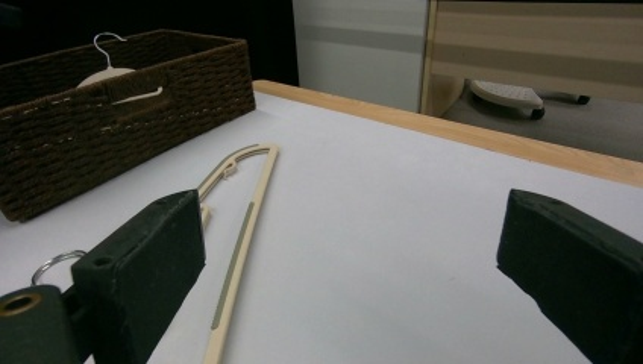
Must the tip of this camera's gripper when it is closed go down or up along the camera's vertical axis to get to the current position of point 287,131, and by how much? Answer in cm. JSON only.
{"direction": "up", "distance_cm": 8.6}

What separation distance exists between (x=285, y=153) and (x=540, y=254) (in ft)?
1.315

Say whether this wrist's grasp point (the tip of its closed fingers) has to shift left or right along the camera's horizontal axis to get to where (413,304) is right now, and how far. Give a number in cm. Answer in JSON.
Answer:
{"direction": "right", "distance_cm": 6.5}

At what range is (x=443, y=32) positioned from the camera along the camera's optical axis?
1368 mm

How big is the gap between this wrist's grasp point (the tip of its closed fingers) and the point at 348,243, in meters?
0.214

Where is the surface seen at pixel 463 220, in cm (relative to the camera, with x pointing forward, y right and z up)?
(33.0, 14.3, -3.9)

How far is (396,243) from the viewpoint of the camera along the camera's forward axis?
1.029ft

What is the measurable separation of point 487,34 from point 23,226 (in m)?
1.474

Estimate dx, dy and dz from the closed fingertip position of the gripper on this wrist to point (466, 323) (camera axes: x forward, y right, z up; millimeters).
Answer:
(132, 100, -99)

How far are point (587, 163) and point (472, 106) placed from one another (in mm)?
1578

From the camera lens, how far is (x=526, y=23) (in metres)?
1.177

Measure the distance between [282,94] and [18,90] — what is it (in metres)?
0.439

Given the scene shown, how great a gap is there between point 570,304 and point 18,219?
0.509 meters

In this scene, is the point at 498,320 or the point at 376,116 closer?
the point at 498,320

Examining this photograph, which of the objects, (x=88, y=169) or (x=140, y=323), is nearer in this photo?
(x=140, y=323)

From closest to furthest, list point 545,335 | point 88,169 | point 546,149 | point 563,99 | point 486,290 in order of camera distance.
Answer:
point 545,335 → point 486,290 → point 88,169 → point 546,149 → point 563,99

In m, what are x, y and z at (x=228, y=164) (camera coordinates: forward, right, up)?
(0.439, -0.123, 0.023)

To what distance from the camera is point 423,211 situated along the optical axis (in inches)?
13.62

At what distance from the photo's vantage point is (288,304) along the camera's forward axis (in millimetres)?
270

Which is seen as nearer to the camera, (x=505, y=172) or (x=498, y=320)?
(x=498, y=320)

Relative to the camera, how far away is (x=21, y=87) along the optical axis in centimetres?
53.5

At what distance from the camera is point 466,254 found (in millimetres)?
297

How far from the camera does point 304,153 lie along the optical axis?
460 mm

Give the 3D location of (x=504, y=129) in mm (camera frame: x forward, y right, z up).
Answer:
(1626, 909, 259)

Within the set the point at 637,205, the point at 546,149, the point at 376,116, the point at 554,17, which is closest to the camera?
the point at 637,205

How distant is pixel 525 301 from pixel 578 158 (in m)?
0.278

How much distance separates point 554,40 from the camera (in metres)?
1.152
